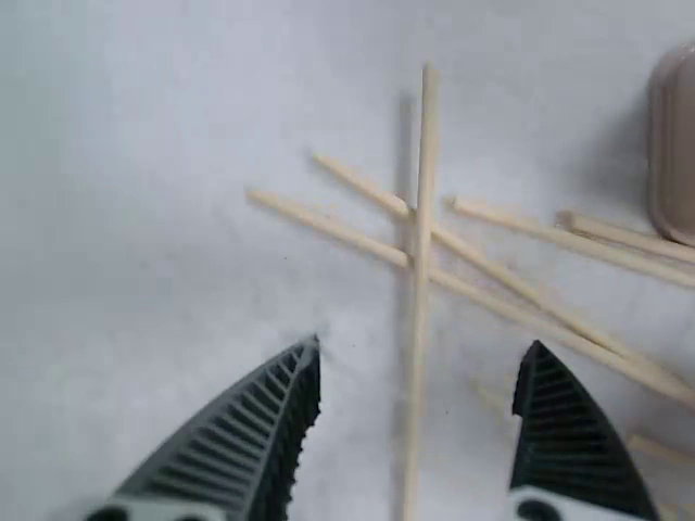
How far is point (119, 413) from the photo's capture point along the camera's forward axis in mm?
194

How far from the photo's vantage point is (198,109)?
0.17 meters

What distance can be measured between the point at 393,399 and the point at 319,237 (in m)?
0.07

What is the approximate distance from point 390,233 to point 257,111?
6.4 centimetres

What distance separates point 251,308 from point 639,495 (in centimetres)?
13.7

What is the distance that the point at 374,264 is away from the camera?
182 millimetres

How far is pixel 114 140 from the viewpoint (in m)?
0.17

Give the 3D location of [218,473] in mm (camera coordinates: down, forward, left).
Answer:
(38, 86, 20)

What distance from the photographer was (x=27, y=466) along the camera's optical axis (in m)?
0.20

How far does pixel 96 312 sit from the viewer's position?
19.0 centimetres

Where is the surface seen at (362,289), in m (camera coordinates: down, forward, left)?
(0.013, 0.184, -0.010)

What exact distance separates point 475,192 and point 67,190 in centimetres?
14.5

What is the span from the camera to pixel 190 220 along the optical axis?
18.2cm

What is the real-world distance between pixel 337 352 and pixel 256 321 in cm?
3.3

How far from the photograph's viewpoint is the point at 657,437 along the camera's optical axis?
0.19 metres

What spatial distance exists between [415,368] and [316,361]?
72 millimetres

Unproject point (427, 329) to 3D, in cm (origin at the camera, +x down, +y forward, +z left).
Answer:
(2.8, 18.4, -3.4)

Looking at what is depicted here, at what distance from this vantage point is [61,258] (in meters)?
0.18
